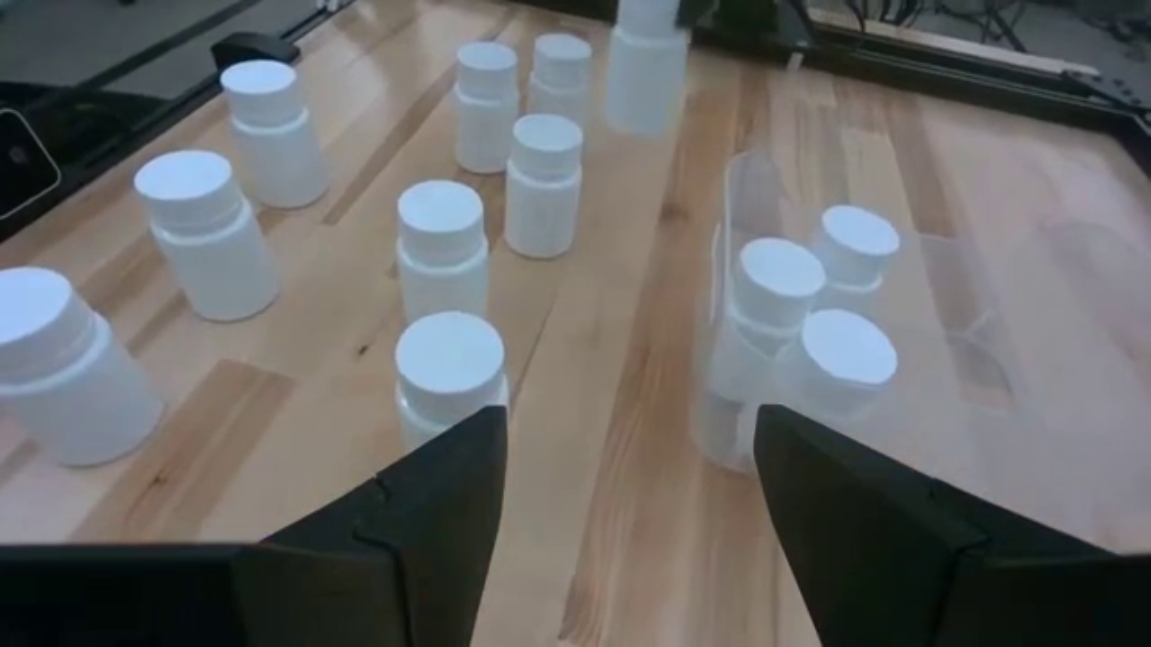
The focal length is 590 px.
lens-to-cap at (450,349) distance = 19.4cm.
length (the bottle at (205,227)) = 7.6cm.
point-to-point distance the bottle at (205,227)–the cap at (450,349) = 13.0cm.
